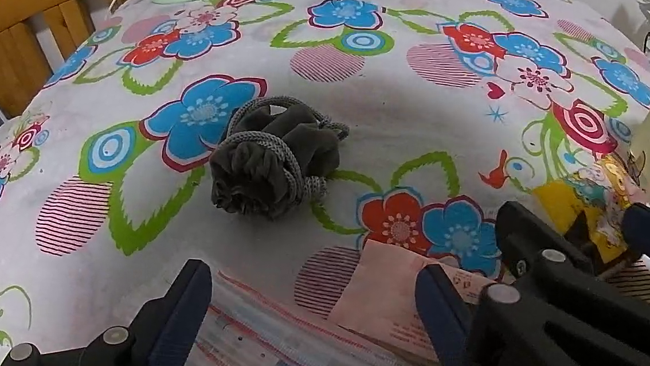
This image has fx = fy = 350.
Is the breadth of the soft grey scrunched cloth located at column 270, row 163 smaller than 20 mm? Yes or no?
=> No.
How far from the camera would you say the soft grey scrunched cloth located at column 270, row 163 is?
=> 134 mm.
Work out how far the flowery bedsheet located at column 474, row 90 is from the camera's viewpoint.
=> 215 mm.
